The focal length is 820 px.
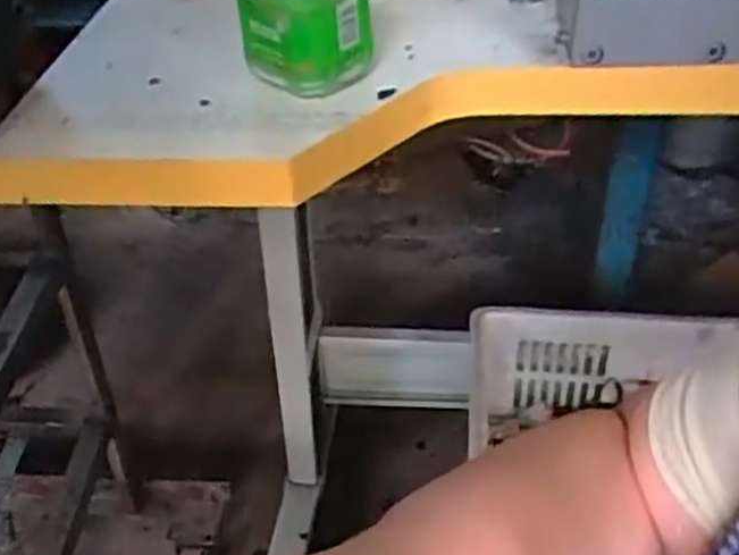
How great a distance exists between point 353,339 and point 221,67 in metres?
0.550

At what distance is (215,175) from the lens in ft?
1.759

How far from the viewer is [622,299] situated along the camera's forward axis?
1.807 metres

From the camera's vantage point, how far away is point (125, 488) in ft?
3.762

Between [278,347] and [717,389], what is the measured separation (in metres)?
0.809

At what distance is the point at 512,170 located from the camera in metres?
2.151

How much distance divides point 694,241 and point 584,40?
50.01 inches

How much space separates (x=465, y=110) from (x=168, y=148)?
0.743 feet

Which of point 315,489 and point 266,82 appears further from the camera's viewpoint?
point 315,489

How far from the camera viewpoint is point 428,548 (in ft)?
0.822

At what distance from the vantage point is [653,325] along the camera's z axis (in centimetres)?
106.5

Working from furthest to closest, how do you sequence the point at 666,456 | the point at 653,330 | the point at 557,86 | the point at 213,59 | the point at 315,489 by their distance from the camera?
1. the point at 315,489
2. the point at 653,330
3. the point at 213,59
4. the point at 557,86
5. the point at 666,456

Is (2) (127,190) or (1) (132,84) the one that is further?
(1) (132,84)

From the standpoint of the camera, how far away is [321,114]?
0.578 m

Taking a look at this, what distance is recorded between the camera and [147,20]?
76.8cm

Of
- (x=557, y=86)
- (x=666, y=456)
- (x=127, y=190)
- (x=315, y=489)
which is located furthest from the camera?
(x=315, y=489)

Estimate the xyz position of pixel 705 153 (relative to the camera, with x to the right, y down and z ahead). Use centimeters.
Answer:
(65.1, -23.9, 165.2)

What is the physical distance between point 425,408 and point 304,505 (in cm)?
23.5

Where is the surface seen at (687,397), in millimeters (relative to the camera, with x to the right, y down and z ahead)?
(132, 50, 350)

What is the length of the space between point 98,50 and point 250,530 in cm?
76.0

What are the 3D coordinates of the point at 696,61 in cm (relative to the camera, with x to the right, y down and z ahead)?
(22.7, -15.0, 59.3)

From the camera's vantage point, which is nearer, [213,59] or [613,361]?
[213,59]

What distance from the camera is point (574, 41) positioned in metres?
0.592
